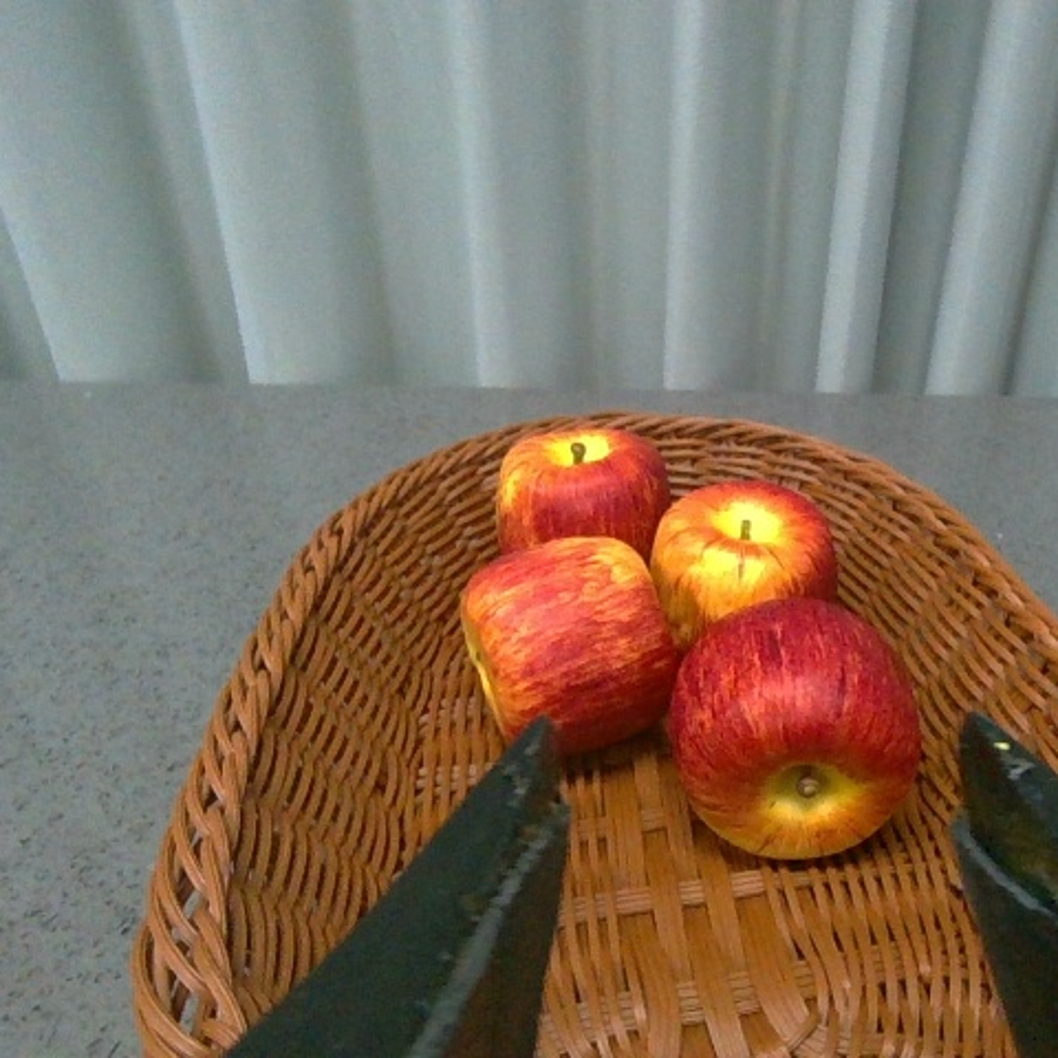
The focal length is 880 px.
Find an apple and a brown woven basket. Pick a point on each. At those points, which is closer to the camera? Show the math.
Apple: pixel (790, 726), depth ≈ 22.0 cm
Brown woven basket: pixel (349, 732), depth ≈ 26.8 cm
Comparison: 22.0 < 26.8
Closer to the camera: apple
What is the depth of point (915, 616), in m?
0.317
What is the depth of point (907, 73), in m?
0.533
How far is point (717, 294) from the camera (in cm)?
61.1
